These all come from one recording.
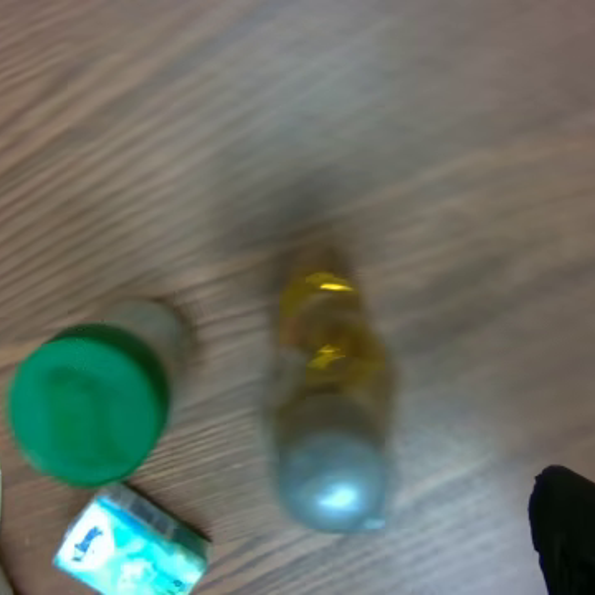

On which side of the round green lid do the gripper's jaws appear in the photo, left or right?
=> right
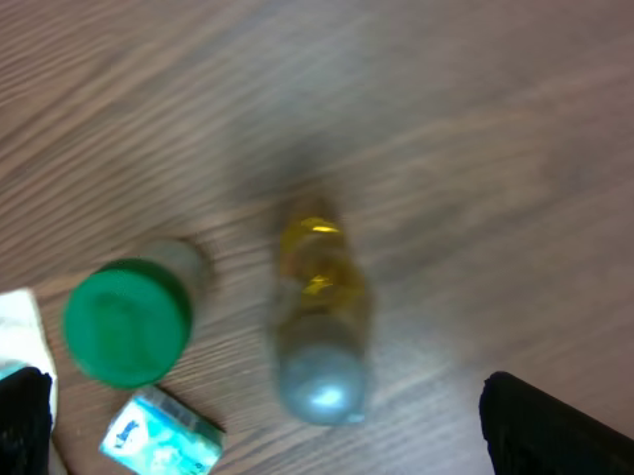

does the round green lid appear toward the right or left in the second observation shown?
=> left
